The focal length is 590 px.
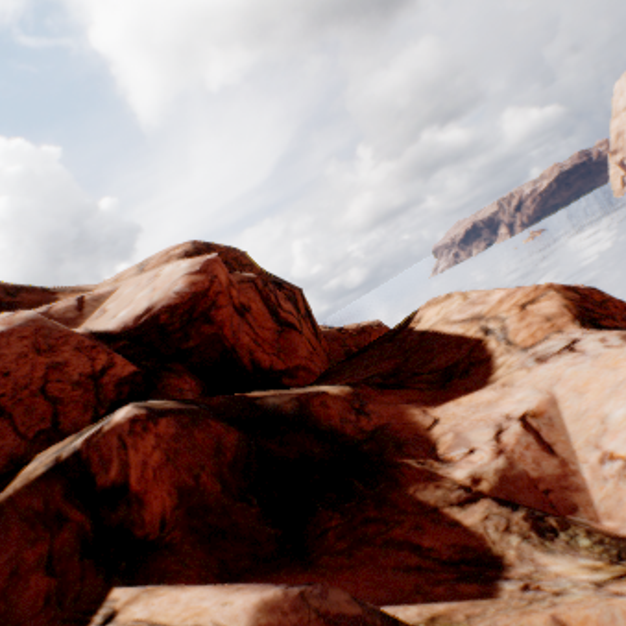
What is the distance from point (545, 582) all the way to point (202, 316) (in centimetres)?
1237

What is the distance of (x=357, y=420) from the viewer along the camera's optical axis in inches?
557

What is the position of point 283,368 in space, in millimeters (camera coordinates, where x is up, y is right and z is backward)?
(-1887, -958, -19568)

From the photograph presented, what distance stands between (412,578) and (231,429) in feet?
15.4

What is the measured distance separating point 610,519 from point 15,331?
1358cm

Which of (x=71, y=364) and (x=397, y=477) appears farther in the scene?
(x=71, y=364)

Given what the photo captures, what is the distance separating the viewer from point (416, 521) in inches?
400

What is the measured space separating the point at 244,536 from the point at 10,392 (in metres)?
6.77

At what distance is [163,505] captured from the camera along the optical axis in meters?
10.2

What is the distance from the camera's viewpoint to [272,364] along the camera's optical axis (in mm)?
19382

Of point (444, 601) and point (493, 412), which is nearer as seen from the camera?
point (444, 601)

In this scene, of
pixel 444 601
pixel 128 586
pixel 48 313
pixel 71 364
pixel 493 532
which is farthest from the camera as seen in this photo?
pixel 48 313

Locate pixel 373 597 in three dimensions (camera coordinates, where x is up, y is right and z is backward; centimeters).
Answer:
(-405, 87, -815)

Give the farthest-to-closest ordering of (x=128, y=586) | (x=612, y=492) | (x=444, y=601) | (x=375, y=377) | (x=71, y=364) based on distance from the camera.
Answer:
1. (x=375, y=377)
2. (x=71, y=364)
3. (x=612, y=492)
4. (x=128, y=586)
5. (x=444, y=601)

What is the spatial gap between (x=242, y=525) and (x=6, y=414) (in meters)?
6.28

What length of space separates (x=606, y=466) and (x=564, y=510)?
141 centimetres

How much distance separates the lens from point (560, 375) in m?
13.7

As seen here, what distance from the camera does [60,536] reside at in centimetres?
932

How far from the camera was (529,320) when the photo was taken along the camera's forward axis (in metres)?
16.8

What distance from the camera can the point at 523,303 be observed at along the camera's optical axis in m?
17.7

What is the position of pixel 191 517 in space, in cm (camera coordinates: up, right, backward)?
(-370, -217, -1046)

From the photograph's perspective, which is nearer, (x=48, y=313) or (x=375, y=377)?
(x=375, y=377)

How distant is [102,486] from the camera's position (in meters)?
9.77
